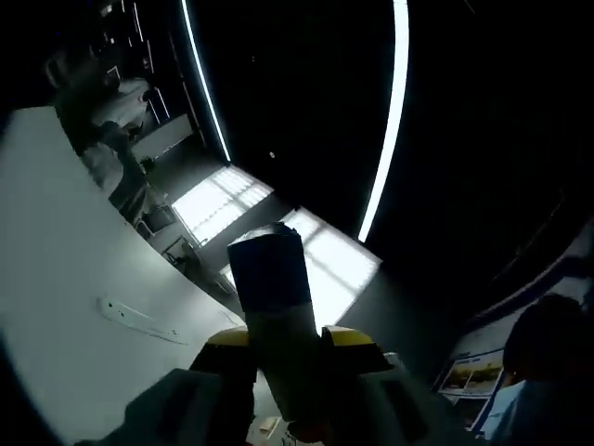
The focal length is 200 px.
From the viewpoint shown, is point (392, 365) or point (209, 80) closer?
point (392, 365)

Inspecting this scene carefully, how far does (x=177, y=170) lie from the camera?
16.419 feet

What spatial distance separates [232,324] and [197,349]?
0.89 meters

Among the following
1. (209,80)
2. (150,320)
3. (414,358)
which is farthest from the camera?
(209,80)

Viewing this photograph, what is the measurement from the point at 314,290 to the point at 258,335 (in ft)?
8.90

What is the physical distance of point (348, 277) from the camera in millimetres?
2755

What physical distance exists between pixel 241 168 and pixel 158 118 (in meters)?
3.25

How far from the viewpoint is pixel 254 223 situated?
137.16 inches

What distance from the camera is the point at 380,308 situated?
236.0 centimetres

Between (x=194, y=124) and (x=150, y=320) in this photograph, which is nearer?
(x=150, y=320)

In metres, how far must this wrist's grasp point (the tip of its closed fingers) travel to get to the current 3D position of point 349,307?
2.59

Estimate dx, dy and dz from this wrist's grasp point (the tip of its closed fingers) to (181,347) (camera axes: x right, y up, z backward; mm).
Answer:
(-291, -239, -269)

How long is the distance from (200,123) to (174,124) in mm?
877

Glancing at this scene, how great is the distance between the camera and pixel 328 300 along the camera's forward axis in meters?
2.59

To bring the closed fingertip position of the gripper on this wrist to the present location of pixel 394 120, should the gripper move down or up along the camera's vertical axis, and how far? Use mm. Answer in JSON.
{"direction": "up", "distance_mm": 955}

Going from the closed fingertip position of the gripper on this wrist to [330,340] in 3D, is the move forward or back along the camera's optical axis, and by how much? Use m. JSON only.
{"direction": "back", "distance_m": 0.034}

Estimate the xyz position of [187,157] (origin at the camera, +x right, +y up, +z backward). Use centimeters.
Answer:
(-341.7, 257.0, -533.2)

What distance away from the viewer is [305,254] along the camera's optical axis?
3.05 metres

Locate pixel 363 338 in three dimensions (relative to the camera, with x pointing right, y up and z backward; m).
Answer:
(0.036, -0.052, -0.087)

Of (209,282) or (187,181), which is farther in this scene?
(187,181)

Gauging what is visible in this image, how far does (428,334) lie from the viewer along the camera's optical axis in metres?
1.98

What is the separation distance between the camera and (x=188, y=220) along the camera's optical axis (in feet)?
12.31

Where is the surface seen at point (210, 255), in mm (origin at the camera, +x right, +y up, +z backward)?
(-1439, -309, -3176)

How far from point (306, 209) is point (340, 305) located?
5.937 feet

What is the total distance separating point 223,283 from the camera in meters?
2.83

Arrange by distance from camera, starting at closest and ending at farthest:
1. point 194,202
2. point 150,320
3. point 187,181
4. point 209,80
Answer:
point 150,320
point 209,80
point 194,202
point 187,181

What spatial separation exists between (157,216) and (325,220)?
263.8 cm
